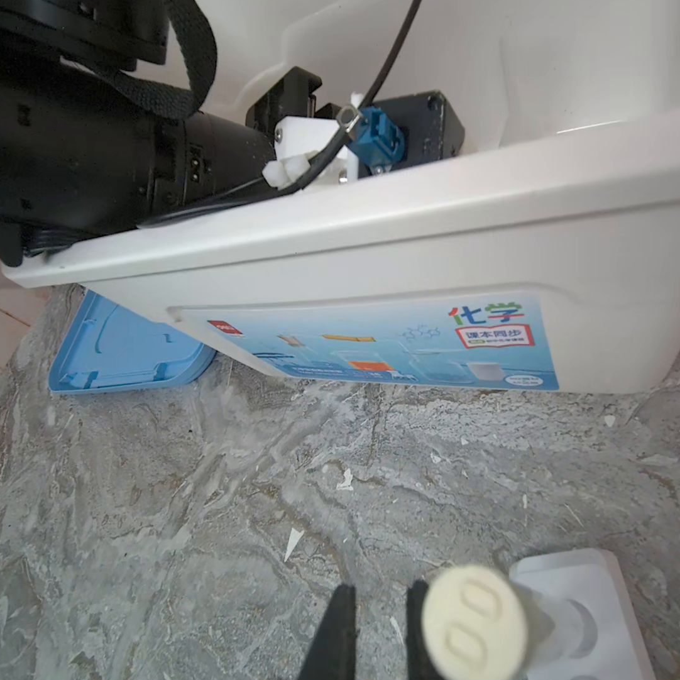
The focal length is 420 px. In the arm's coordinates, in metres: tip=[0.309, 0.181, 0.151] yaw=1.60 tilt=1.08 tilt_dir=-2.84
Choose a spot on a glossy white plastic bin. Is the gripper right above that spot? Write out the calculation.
Glossy white plastic bin: at (582, 88)
Spot straight below the gripper: (502, 623)
Gap right in the image ≈ 0.105 m
Gap up in the image ≈ 0.279 m
Image right, in the arm's axes = (cos(yaw), sin(yaw)) = (cos(1.60), sin(1.60)) = (-0.029, 1.000)
Image up, in the arm's axes = (-sin(yaw), cos(yaw)) = (-1.000, -0.029)
Move = gap right × image right + gap up × image up = 0.105 × (-0.029, 1.000) + 0.279 × (-1.000, -0.029) = (-0.282, 0.097) m
Goal = tip + move = (0.309, 0.181) + (-0.282, 0.097) = (0.027, 0.278) m
Distance to move = √((-0.282)² + 0.097²) = 0.298 m
Lined up (within 0.02 m)? 0.298 ≥ 0.02, so no
